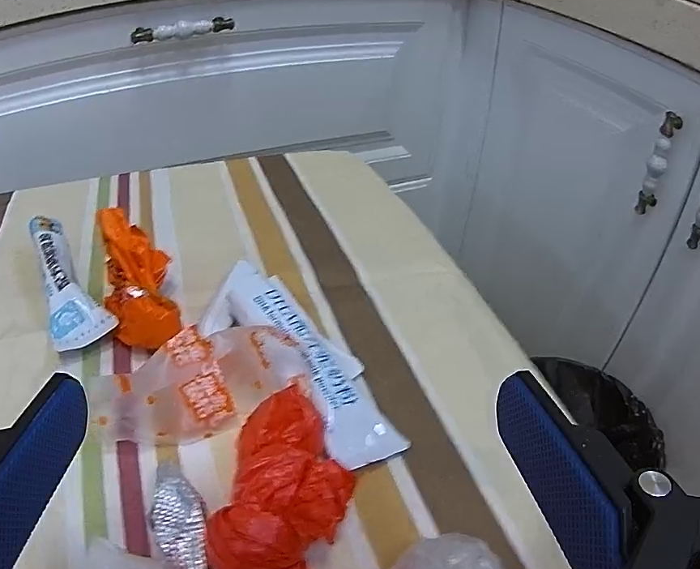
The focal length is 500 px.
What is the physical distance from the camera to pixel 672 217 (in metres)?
0.459

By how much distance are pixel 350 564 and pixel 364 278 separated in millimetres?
199

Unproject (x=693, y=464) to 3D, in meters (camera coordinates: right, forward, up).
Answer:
(0.429, 0.483, -0.229)

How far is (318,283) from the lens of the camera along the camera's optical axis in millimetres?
342

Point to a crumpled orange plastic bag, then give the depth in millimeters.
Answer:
[283,494], 182 millimeters

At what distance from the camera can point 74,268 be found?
0.334 meters

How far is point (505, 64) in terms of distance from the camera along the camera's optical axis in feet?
2.051

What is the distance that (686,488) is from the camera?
49.3 centimetres

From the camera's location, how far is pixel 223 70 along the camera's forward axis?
542 mm

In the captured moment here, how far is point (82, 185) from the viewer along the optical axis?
42.9cm

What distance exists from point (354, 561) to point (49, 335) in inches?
9.06

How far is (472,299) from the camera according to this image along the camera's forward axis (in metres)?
0.341

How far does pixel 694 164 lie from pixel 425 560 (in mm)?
461

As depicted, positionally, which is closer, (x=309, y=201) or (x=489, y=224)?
(x=309, y=201)

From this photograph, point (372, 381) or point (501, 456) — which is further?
point (372, 381)

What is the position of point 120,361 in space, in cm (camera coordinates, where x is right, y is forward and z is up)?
(-13.5, 27.3, -4.8)

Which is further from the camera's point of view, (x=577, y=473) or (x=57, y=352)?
(x=57, y=352)

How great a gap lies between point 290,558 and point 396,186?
671 mm
